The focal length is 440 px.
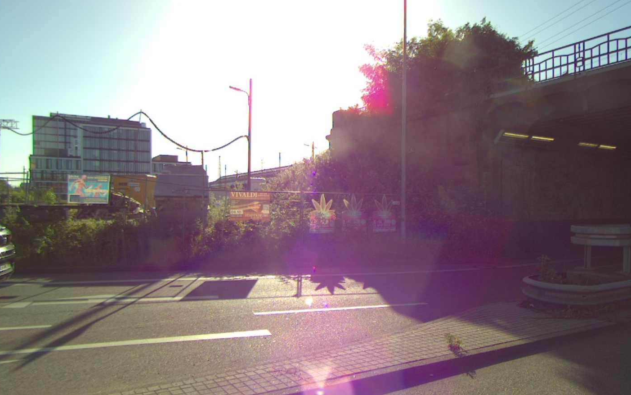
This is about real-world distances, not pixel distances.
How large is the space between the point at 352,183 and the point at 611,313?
11.0 m

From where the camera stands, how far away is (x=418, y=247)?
45.6 feet

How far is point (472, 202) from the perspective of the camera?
15.7 m

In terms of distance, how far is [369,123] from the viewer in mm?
21156

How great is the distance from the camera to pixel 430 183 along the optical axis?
1735cm

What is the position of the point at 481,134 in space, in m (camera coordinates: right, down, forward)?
(6.02, -2.20, 16.18)

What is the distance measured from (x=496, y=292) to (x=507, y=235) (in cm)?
857

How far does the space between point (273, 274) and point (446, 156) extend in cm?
990

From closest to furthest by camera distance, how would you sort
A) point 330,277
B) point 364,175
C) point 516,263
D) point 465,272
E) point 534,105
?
1. point 330,277
2. point 465,272
3. point 516,263
4. point 534,105
5. point 364,175

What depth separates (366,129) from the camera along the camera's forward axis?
21.8 metres

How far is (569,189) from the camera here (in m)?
18.7

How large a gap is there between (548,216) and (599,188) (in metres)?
4.15

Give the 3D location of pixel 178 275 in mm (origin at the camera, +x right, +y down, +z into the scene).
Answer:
(-3075, 1672, 9869)

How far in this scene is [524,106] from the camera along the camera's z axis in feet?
51.0

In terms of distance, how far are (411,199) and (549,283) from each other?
9.30 metres

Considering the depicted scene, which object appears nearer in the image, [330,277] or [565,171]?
[330,277]

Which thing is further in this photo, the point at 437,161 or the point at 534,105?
the point at 437,161

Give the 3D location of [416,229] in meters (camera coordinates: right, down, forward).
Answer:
(3.34, 1.04, 14.70)

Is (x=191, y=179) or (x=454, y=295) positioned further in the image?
(x=191, y=179)

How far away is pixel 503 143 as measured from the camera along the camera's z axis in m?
16.4

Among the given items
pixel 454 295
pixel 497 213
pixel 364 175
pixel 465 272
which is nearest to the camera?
pixel 454 295

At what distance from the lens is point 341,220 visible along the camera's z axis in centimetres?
1402

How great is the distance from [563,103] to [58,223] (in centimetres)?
1568
